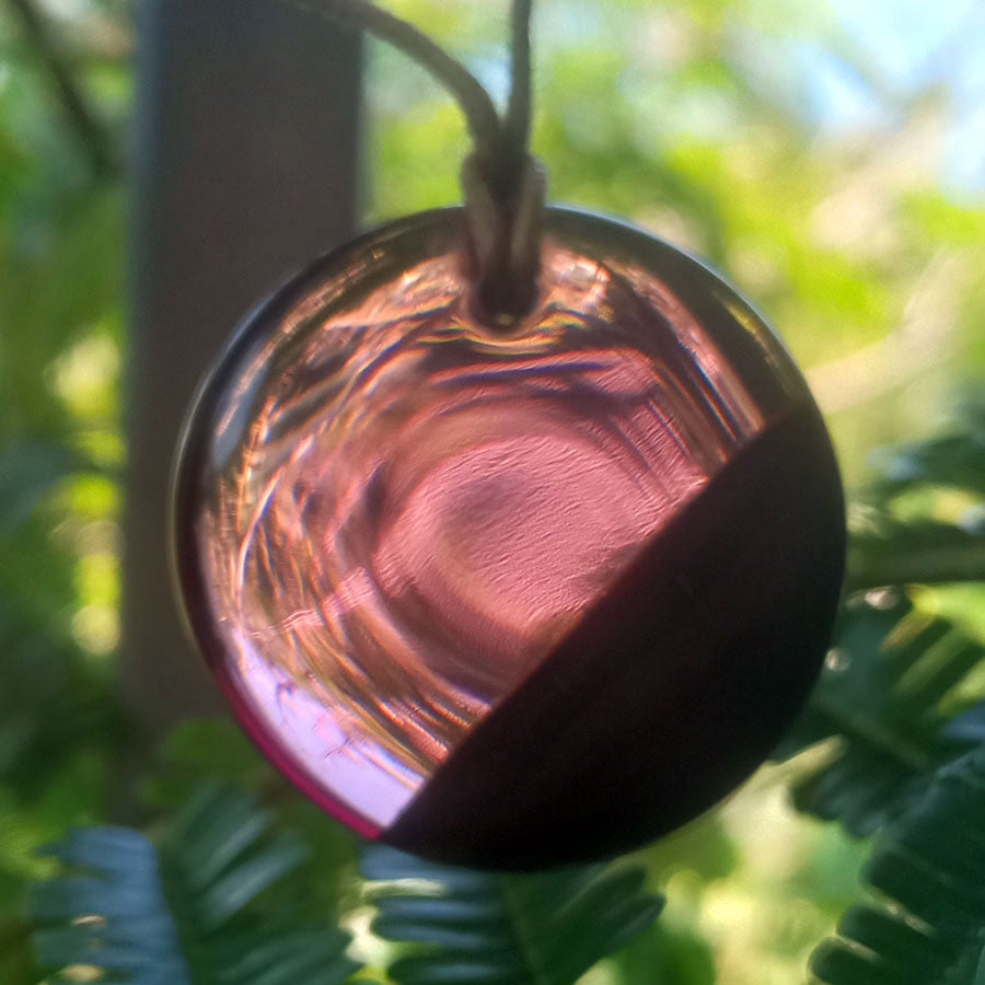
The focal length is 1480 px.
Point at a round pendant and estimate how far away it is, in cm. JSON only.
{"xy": [509, 542], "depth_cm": 7.6}
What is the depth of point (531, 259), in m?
0.078
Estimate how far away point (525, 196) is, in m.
0.078
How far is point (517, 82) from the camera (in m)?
0.077
